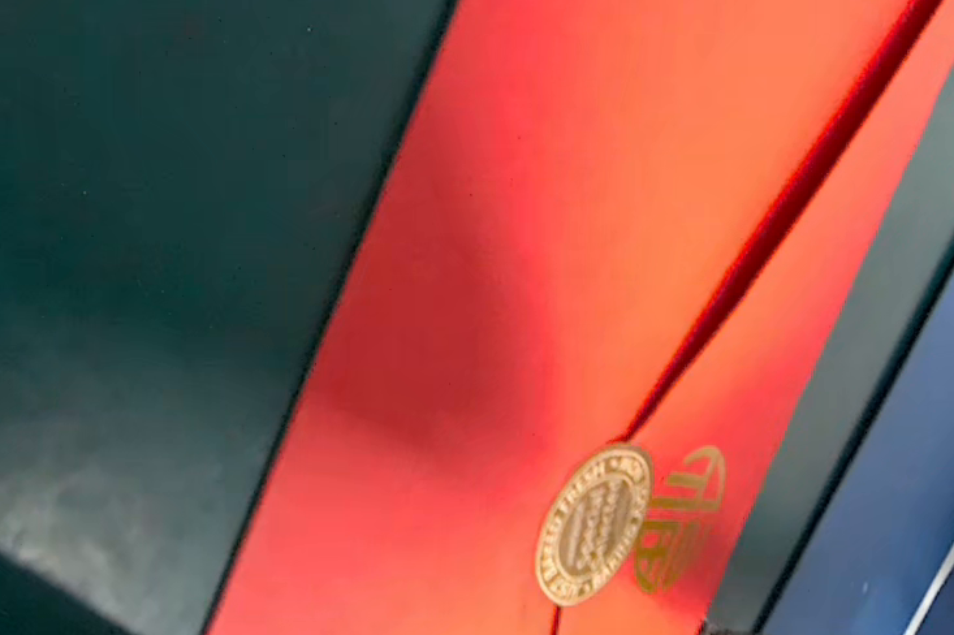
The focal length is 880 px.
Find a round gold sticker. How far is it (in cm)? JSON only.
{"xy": [594, 521], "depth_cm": 12.9}
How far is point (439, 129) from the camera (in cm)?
9.2
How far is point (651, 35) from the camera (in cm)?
10.8
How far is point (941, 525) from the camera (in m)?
0.244
